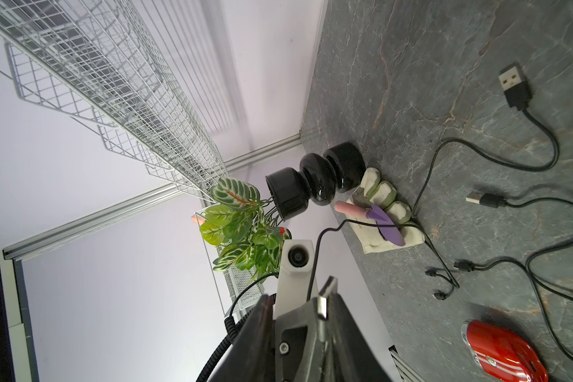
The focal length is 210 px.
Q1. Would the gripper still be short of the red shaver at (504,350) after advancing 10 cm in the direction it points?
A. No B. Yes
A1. A.

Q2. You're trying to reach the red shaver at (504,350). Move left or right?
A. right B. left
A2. A.

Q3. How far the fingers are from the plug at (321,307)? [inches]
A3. 0.5 in

